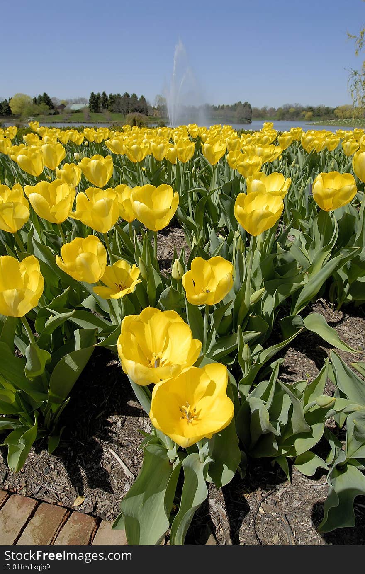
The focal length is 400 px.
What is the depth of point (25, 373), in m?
0.630
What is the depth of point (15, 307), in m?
0.524
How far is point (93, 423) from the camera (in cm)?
75.3
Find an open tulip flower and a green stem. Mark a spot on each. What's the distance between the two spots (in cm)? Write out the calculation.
Open tulip flower: at (192, 404), depth ≈ 45.4 cm
Green stem: at (205, 328), depth ≈ 63.4 cm
Gap in the image plane ≈ 7.2 cm
Depth gap = 63.4 - 45.4 = 18.0 cm
Total distance = √(gap in the image plane² + depth gap²) = √(7.2² + 18.0²) = 19.4 cm
